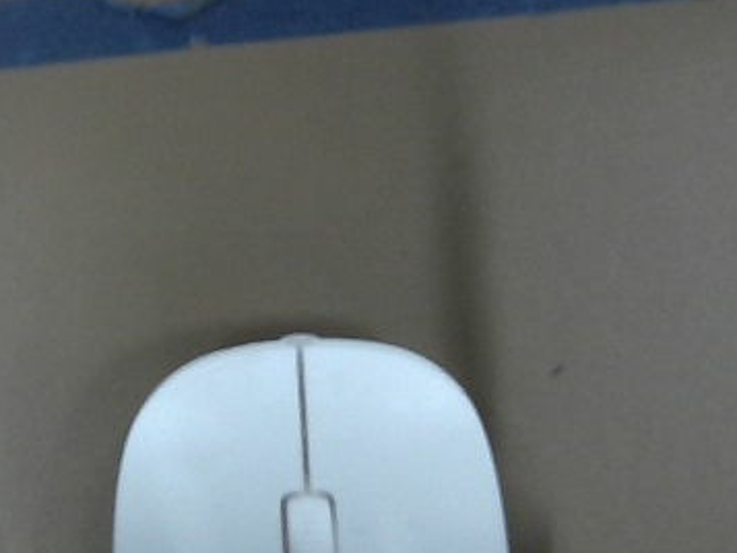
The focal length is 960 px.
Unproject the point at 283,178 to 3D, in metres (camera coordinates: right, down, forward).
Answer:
(-0.013, -0.015, 0.147)

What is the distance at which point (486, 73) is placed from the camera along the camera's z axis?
0.481 ft

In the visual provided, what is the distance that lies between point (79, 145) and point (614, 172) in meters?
0.08

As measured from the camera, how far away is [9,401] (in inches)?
5.88

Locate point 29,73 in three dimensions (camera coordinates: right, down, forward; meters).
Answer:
(-0.050, -0.030, 0.140)

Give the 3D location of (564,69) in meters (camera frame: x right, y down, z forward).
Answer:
(0.029, -0.031, 0.148)

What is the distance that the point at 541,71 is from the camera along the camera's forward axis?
0.15 meters

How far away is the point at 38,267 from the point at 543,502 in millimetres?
90

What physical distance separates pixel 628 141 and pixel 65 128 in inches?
3.36

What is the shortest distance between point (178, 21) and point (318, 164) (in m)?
0.03

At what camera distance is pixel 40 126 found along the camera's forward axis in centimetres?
14.2

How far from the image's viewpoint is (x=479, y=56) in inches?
5.75

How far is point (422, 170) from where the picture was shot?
0.15 metres

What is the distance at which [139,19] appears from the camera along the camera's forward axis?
0.461 ft

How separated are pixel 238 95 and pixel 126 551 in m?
0.07

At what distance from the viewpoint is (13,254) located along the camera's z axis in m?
0.14

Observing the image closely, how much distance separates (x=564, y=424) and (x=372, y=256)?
0.04 metres

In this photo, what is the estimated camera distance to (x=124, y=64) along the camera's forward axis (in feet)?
0.46
